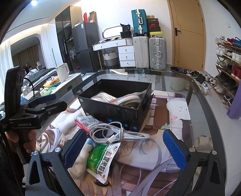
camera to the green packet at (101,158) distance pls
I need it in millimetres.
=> 143
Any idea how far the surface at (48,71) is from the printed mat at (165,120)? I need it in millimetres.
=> 2250
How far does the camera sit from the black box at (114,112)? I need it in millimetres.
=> 197
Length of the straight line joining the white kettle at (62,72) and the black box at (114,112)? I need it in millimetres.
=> 1145
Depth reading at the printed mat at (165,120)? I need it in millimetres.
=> 227
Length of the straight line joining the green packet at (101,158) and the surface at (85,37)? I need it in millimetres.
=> 2454
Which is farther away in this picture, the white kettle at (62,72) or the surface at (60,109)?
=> white kettle at (62,72)
